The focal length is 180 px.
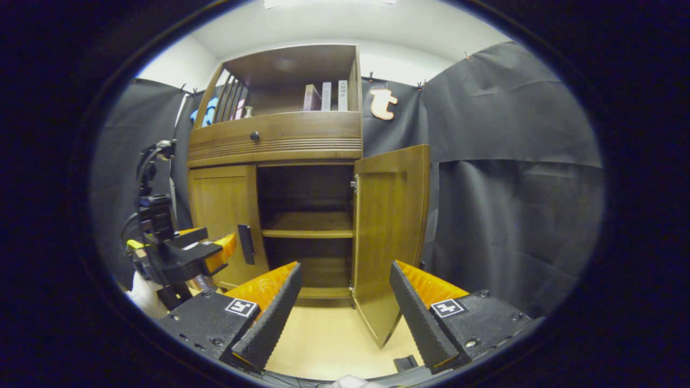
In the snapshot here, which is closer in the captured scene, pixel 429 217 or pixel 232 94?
pixel 232 94

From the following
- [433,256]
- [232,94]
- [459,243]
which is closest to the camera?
[232,94]

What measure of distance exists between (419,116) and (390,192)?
1107 millimetres

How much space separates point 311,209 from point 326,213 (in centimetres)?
11.8

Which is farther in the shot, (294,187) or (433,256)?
(433,256)

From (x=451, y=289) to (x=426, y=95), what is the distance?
1.375m

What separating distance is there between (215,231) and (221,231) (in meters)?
0.029

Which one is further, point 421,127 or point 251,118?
point 421,127

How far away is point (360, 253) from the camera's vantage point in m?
0.420

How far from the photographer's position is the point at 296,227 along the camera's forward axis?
1.699 ft

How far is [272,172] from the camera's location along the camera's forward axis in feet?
2.452

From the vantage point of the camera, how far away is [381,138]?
987 millimetres

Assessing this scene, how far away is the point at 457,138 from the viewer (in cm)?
72.7

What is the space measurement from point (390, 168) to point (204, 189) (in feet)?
1.713

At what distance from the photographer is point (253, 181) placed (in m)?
0.413

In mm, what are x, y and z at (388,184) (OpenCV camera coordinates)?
(65, -23, 252)

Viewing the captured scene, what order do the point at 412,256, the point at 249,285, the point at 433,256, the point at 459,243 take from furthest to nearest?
the point at 433,256 → the point at 459,243 → the point at 412,256 → the point at 249,285

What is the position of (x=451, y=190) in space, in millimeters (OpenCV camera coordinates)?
(604, -49, 853)

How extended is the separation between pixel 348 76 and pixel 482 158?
768mm

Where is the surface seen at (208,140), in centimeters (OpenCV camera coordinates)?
(-41.8, -19.7, 36.9)

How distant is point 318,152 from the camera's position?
16.27 inches

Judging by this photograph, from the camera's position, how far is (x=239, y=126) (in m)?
0.382

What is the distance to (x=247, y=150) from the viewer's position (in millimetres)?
393
